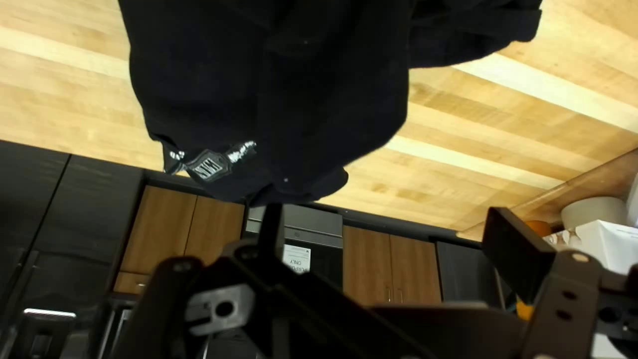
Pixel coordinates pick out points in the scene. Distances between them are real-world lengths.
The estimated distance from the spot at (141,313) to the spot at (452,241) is 3025 millimetres.
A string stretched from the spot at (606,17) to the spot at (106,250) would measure 2286 millimetres.
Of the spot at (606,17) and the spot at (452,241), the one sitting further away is the spot at (452,241).
